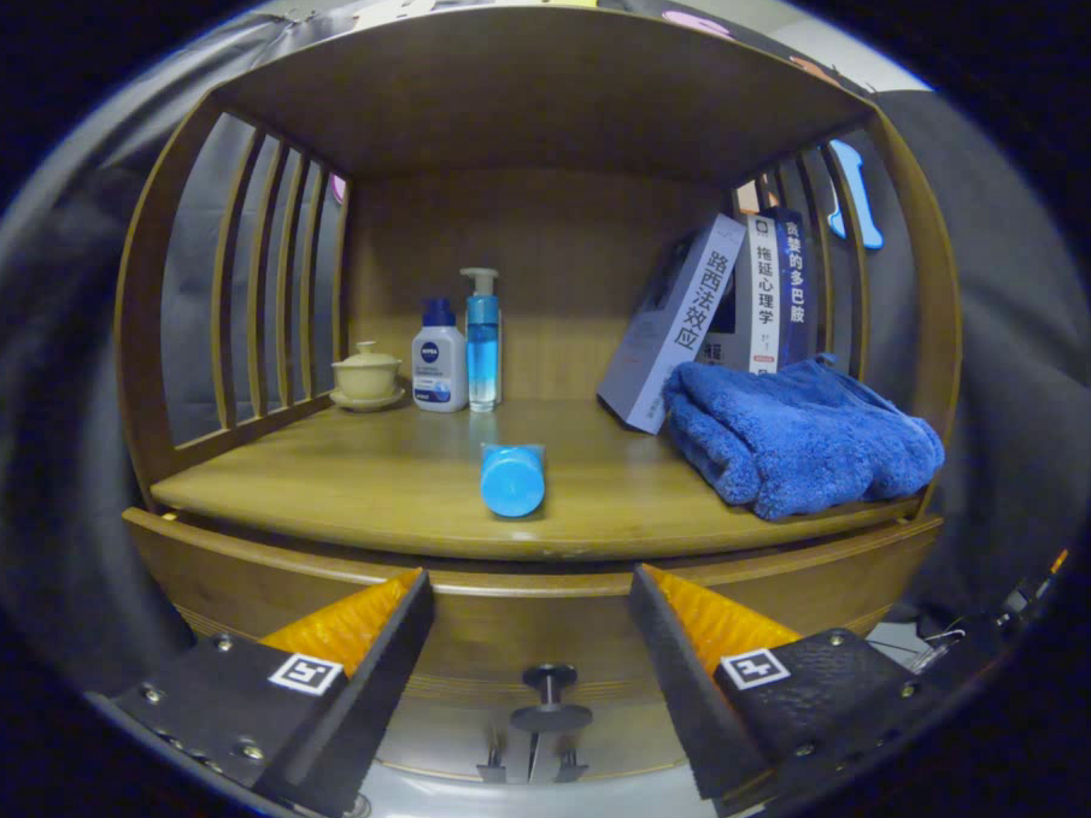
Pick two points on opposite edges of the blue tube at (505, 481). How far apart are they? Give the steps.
True size: about 3.0 cm
Edges: (480, 481), (545, 481)
Size in pixels = 545 - 480 = 65 px
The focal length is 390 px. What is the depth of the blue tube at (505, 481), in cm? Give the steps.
Distance from the camera = focal length * true size / size in pixels = 390 * 3.0 / 65 = 18.0 cm
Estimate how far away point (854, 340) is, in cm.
25.2
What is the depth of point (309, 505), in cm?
18.3
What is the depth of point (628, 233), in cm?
46.0
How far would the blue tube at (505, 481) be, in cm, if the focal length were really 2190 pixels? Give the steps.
Distance from the camera = focal length * true size / size in pixels = 2190 * 3.0 / 65 = 101.1 cm
